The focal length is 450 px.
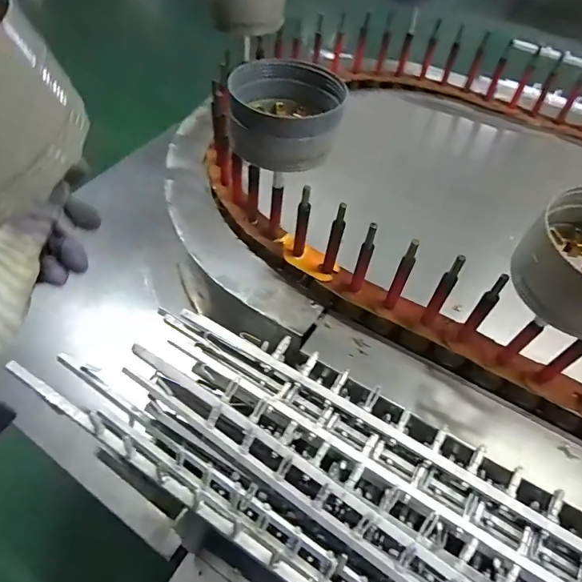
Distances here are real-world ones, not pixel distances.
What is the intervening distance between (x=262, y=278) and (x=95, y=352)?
0.397 m

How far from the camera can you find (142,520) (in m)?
0.632

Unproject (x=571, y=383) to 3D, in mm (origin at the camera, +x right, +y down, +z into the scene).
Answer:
(344, 115, 570)

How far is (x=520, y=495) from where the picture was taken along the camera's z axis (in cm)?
56.4

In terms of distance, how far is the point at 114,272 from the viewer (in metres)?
0.907

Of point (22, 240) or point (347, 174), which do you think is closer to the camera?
point (22, 240)

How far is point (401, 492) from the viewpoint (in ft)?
1.728

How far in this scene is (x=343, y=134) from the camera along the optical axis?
46.27 inches

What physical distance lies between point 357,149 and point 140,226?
1.917ft

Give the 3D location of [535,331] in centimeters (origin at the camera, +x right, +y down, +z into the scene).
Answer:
(28.5, 4.8, 54.3)

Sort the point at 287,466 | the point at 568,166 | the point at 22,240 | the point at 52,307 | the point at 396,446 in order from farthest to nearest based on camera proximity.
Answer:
the point at 568,166
the point at 52,307
the point at 396,446
the point at 287,466
the point at 22,240

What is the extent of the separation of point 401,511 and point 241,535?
225 millimetres

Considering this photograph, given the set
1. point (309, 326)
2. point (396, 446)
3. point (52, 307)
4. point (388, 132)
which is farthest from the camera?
point (388, 132)

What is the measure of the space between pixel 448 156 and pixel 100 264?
85.2 cm

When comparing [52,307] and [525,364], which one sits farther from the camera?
[52,307]

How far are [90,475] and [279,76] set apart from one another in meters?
0.639

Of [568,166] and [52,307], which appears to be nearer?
[52,307]

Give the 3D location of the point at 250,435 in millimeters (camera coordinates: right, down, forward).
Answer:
(-52, 182, 552)

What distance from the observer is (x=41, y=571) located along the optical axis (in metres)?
1.049

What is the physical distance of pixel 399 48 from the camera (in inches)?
40.81

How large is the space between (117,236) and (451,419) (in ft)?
2.614

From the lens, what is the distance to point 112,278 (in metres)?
0.894

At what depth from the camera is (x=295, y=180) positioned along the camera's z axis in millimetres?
1232
